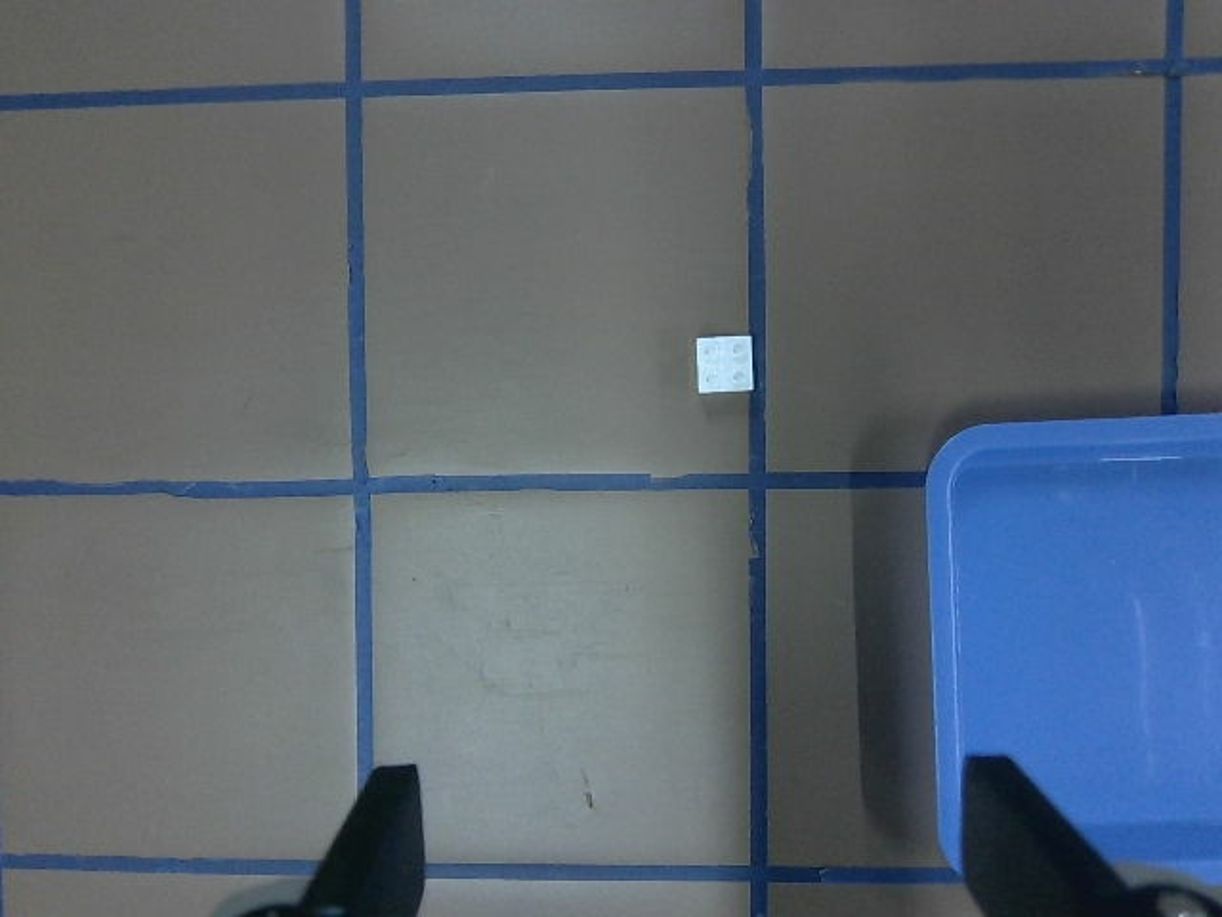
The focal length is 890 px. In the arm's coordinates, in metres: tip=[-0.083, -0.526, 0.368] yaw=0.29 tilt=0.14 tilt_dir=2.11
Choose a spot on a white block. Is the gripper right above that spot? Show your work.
White block: pixel (722, 358)
Going straight down, the gripper lands at: (664, 568)
Offset right in the picture: about 0.035 m
Offset up in the picture: about 0.122 m
Picture right, in the arm's axes = (cos(yaw), sin(yaw)) = (cos(0.29), sin(0.29)) = (0.958, 0.286)
Picture up, in the arm's axes = (-sin(yaw), cos(yaw)) = (-0.286, 0.958)
Move = offset right * picture right + offset up * picture up = 0.035 * (0.958, 0.286) + 0.122 * (-0.286, 0.958) = (-0.001, 0.127) m
Target = tip + move = (-0.083, -0.526) + (-0.001, 0.127) = (-0.084, -0.399) m
Distance to move = sqrt((-0.001)^2 + 0.127^2) = 0.127 m
Lined up (within 0.02 m)? 0.127 >= 0.02, so no
